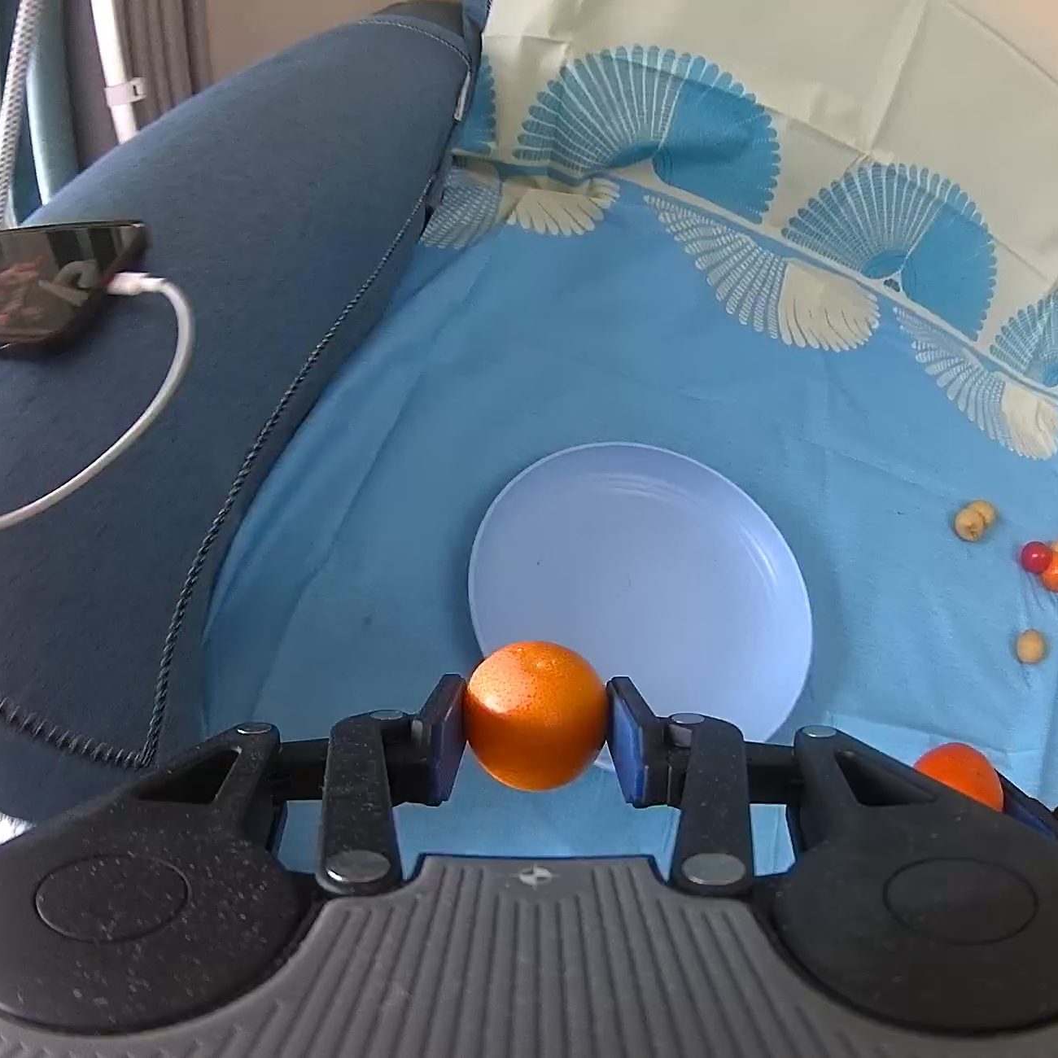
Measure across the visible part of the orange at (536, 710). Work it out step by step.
True span ≈ 3.4 cm
Edge pixels: (536, 642), (536, 790)
Span in pixels = 790 − 642 = 148 px
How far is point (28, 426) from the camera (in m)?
0.16
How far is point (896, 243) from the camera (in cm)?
49.5
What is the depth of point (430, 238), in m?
0.46
